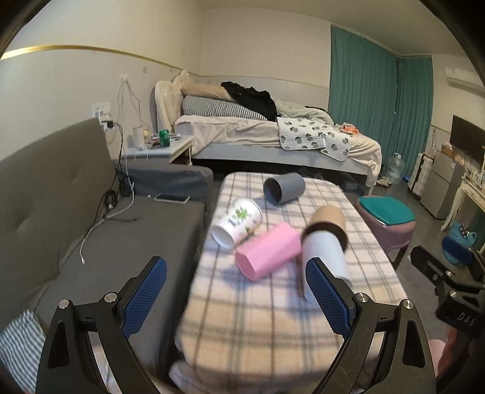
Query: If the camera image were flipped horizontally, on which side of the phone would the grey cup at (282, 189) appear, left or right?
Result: Left
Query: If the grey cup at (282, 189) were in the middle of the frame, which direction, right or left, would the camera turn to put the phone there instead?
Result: Left
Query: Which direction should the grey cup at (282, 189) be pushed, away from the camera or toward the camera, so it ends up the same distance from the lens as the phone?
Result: Away from the camera
